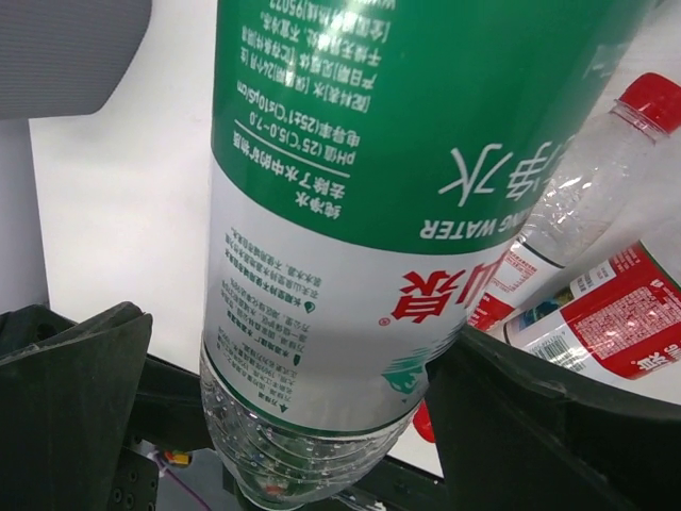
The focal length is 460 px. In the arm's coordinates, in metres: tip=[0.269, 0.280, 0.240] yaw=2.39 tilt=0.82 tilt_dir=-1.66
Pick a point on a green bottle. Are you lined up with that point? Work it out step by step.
Green bottle: at (403, 105)
Spot straight below the gripper: (278, 309)
Offset right in the picture ≈ 0.056 m
Offset up in the picture ≈ 0.058 m
Picture right, in the arm's axes = (cos(yaw), sin(yaw)) = (cos(2.39), sin(2.39)) = (-0.731, 0.683)
Picture up, in the arm's axes = (-sin(yaw), cos(yaw)) = (-0.683, -0.731)
Move = offset right × picture right + offset up × picture up = 0.056 × (-0.731, 0.683) + 0.058 × (-0.683, -0.731) = (-0.081, -0.004) m
Target = tip + move = (0.269, 0.280) + (-0.081, -0.004) = (0.188, 0.276) m
Distance to move = √((-0.081)² + (-0.004)²) = 0.081 m
Lined up (within 0.02 m)? 0.081 ≥ 0.02, so no
